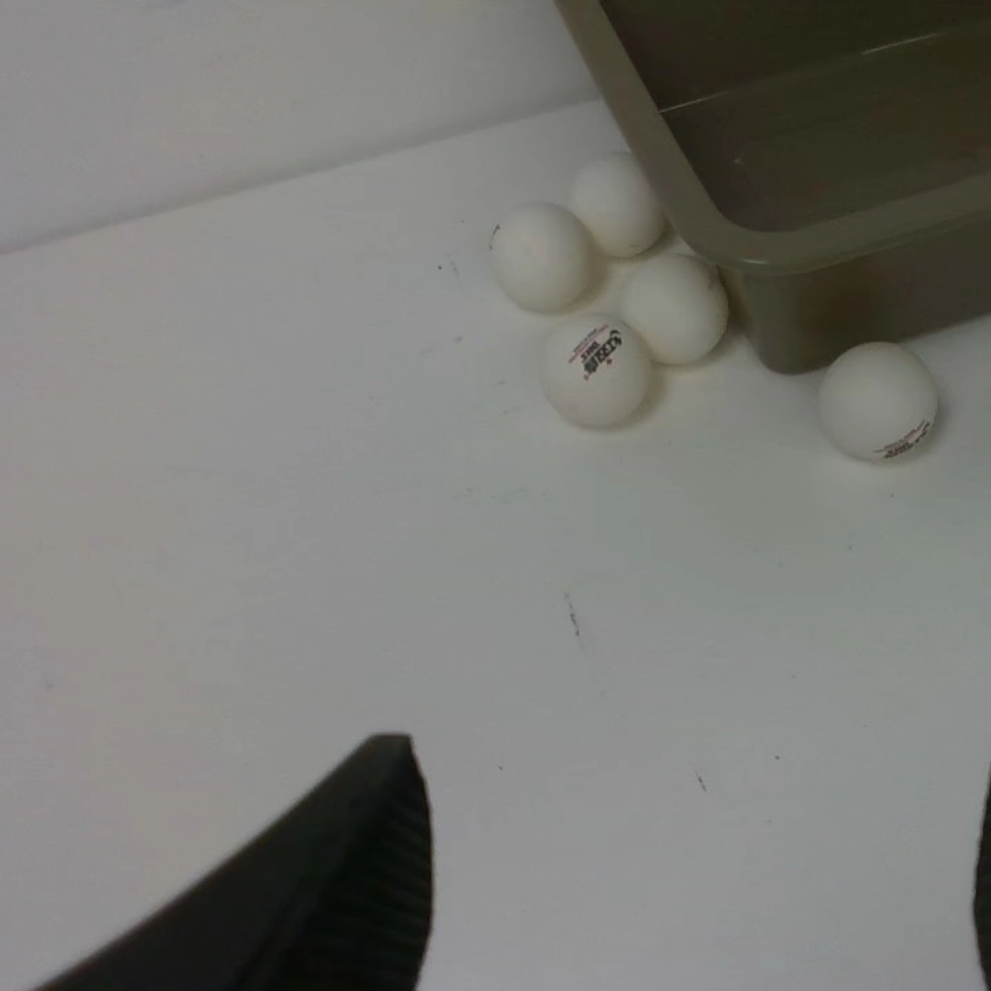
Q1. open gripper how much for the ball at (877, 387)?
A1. The true width of the ball at (877, 387) is 4.0 centimetres.

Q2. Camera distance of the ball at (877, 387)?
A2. The ball at (877, 387) is at a depth of 41.4 centimetres.

